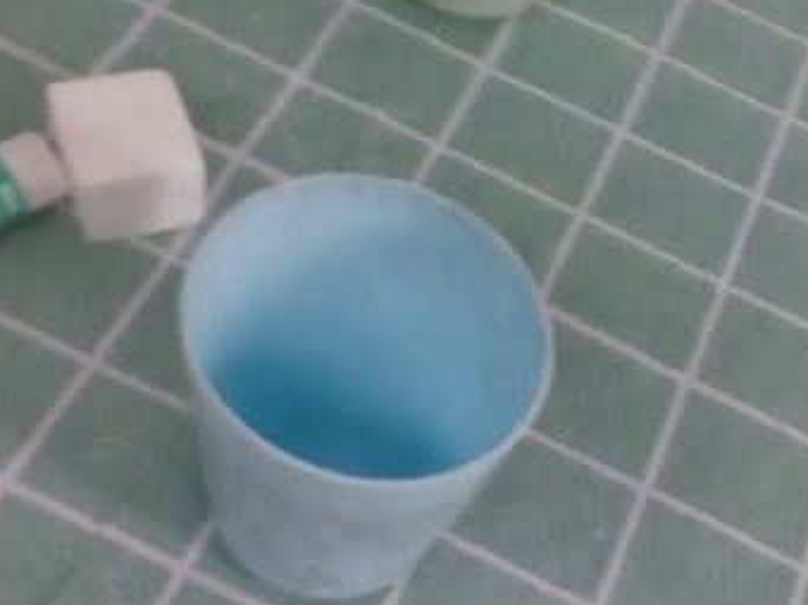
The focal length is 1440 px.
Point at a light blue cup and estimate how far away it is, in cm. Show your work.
Pixel: (365, 329)
Opposite edges: (341, 175), (403, 575)
Apparent size = √((403 − 341)² + (575 − 175)²) = 405 px
Actual size ≈ 10.0 cm
Depth = focal length × actual size / apparent size = 1440 × 10.0 / 405 = 35.6 cm
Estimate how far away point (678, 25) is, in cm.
51.3
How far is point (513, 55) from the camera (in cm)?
48.4
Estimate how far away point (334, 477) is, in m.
0.281
